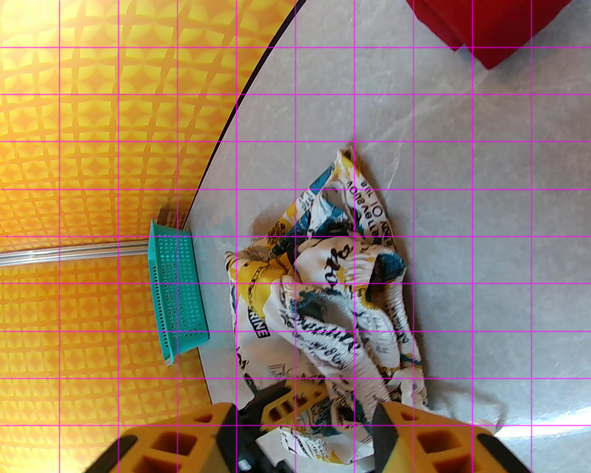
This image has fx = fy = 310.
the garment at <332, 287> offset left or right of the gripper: 2 centimetres to the right.
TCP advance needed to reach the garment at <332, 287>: 12 centimetres.
